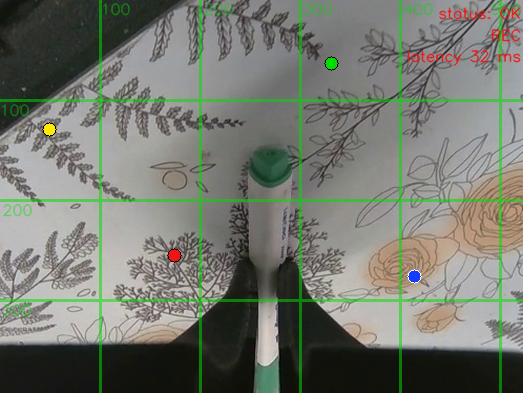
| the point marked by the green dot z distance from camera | 11.2 centimeters |
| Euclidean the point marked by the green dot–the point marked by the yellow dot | 8.0 centimeters |
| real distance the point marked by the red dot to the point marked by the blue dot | 9.2 centimeters |
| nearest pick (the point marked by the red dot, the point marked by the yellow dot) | The point marked by the yellow dot |
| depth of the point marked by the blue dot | 15.9 centimeters |
